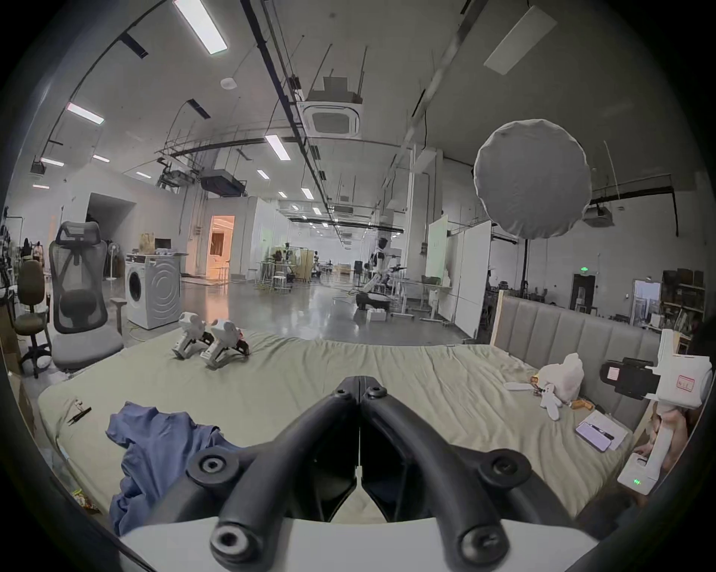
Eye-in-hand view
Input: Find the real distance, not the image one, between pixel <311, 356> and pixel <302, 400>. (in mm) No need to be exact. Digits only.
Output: 348
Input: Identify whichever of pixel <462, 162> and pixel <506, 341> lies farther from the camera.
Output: pixel <462, 162>
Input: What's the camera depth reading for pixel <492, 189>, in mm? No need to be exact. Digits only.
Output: 1103
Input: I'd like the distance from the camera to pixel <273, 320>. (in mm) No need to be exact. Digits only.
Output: 3095
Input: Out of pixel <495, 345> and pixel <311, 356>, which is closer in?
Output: pixel <311, 356>
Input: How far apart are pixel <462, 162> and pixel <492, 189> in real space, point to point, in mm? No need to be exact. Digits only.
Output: 6569
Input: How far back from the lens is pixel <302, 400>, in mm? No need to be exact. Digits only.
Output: 587
